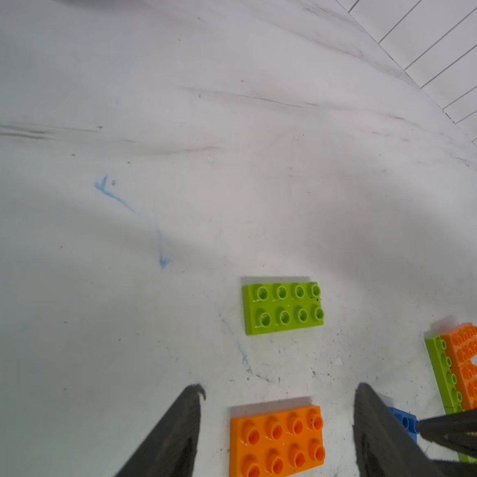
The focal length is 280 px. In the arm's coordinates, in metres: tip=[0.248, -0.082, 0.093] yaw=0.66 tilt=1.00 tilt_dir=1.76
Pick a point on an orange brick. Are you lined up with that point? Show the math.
Orange brick: at (276, 440)
Going straight down, the gripper lands at: (181, 379)
Gap right in the picture ≈ 0.056 m
Gap up in the picture ≈ -0.032 m
Picture right, in the arm's axes = (cos(yaw), sin(yaw)) = (cos(0.66), sin(0.66)) = (0.790, 0.613)
Picture up, in the arm's axes = (-sin(yaw), cos(yaw)) = (-0.613, 0.790)
Move = gap right · picture right + gap up · picture up = 0.056 · (0.790, 0.613) + (-0.032) · (-0.613, 0.790) = (0.064, 0.009) m
New position = tip + move = (0.248, -0.082) + (0.064, 0.009) = (0.312, -0.073) m
Distance to move = √(0.064² + 0.009²) = 0.065 m
Lined up (within 0.02 m)? 0.065 ≥ 0.02, so no
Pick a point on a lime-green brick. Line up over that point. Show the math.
Lime-green brick: at (282, 306)
Going straight down, the gripper lands at: (181, 379)
Gap right in the picture ≈ 0.064 m
Gap up in the picture ≈ 0.042 m
Picture right, in the arm's axes = (cos(yaw), sin(yaw)) = (cos(0.66), sin(0.66)) = (0.790, 0.613)
Picture up, in the arm's axes = (-sin(yaw), cos(yaw)) = (-0.613, 0.790)
Move = gap right · picture right + gap up · picture up = 0.064 · (0.790, 0.613) + 0.042 · (-0.613, 0.790) = (0.025, 0.072) m
New position = tip + move = (0.248, -0.082) + (0.025, 0.072) = (0.273, -0.010) m
Distance to move = √(0.025² + 0.072²) = 0.076 m
Lined up before the move (within 0.02 m)? 0.076 ≥ 0.02, so no
